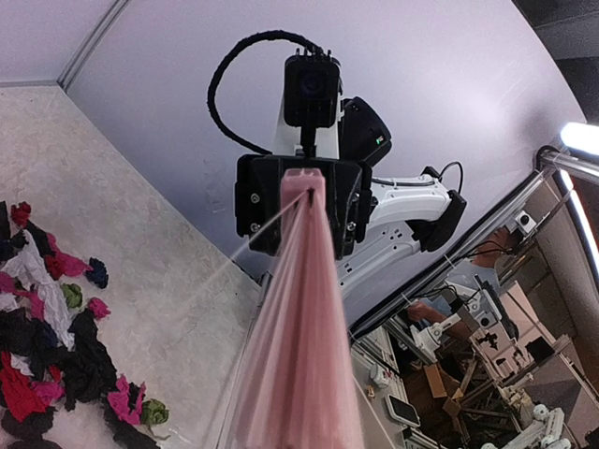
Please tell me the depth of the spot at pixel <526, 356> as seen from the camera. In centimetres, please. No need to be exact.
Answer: 277
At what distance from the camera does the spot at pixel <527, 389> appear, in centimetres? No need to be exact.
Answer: 255
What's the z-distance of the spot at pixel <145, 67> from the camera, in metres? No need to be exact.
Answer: 0.66
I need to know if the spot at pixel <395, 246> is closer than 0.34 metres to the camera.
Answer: no
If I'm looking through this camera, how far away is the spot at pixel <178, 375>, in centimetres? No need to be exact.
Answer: 40
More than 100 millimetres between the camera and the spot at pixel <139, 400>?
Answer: yes
